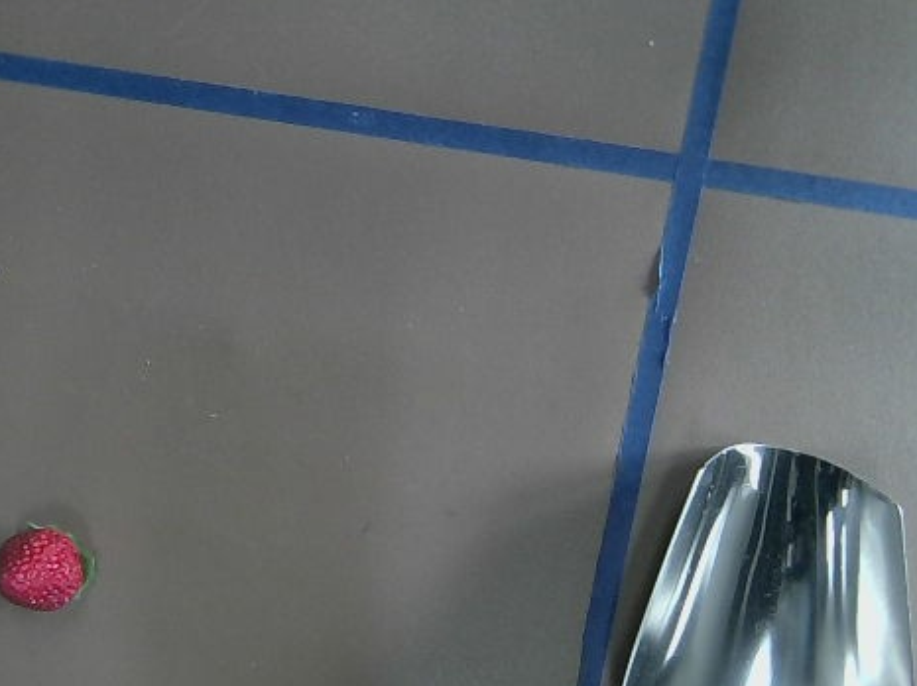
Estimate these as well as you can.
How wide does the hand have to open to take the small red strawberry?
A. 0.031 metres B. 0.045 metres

A

